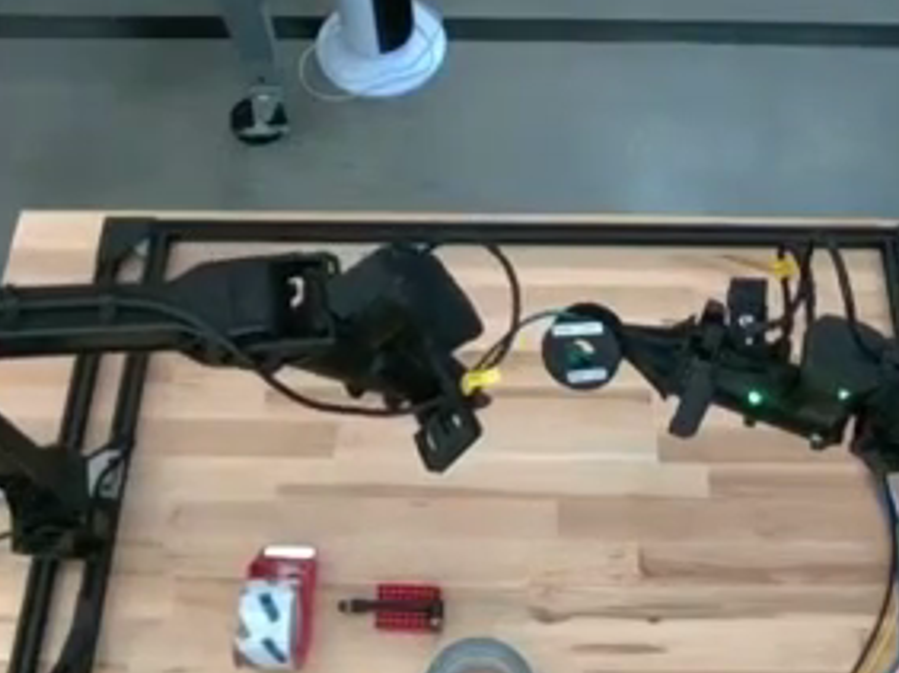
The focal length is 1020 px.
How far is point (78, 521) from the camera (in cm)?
93.5
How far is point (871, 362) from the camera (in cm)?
76.7
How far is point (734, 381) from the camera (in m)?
0.839
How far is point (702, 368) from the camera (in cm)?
78.2
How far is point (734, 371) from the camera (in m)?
0.839
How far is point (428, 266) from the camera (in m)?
0.748
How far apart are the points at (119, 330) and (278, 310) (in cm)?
10.6
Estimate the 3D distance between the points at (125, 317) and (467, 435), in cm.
26.3
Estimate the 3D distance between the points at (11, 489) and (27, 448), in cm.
4.1
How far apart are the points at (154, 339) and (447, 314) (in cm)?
22.1
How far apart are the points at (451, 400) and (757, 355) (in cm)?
25.3
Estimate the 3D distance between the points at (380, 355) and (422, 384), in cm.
5.4
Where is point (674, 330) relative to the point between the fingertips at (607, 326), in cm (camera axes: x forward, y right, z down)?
-0.7, 5.7, 0.3
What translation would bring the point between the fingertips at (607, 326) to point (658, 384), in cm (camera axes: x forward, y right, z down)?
-1.5, 4.2, 5.0
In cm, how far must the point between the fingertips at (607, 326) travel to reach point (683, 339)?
7.5
